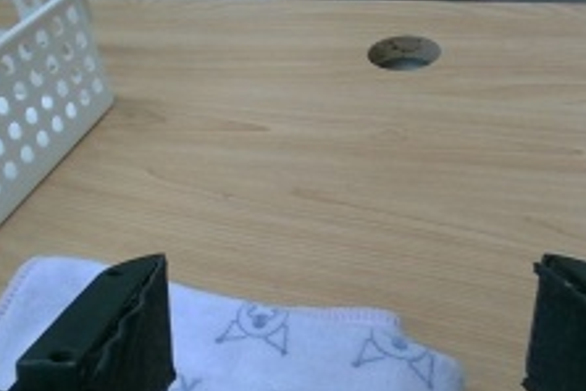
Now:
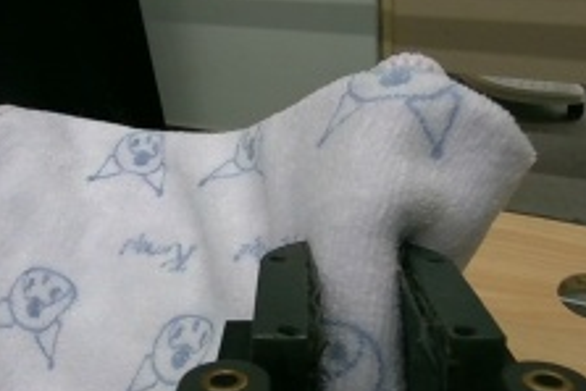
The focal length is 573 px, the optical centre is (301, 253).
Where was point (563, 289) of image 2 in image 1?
[375, 52]
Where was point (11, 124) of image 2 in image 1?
moved
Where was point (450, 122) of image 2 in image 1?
moved
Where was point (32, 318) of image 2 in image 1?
moved
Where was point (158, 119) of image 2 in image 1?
hidden
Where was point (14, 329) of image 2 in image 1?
moved
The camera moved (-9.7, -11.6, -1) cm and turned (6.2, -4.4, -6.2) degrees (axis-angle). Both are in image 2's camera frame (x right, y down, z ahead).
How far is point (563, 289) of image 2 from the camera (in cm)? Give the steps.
In image 1: (375, 52)
Lens distortion: small
Corrected for the turn = (375, 52) rotated by (-6.2, 4.4, 6.2) degrees = (435, 128)
Parallax in y = 128 - 289 = -161 px
Pixels from centre = 128 - 253 = -125 px
Depth = (focal length * move down - pixels from centre * move ahead) / parallax = (573 * (-11.6) - (-125) * (-1)) / (-161) = (-6646.8 - 125) / (-161) = -6771.8 / (-161) = 42.1 cm
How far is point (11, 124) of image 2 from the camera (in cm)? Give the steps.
In image 1: it moved, so can't triangulate
Depth ≈ 17.7 cm
